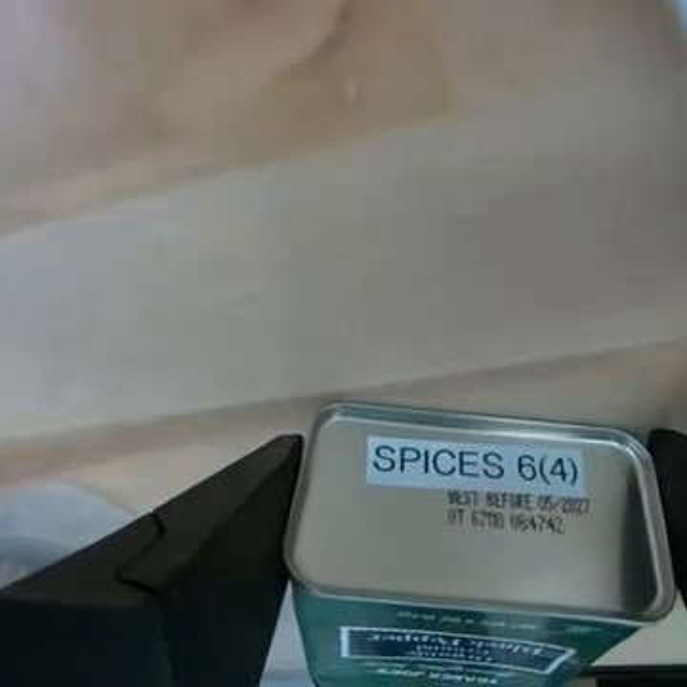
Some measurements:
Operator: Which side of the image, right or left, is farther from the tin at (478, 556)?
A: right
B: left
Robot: B
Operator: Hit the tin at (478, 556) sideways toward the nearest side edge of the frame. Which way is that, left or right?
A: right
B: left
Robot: A
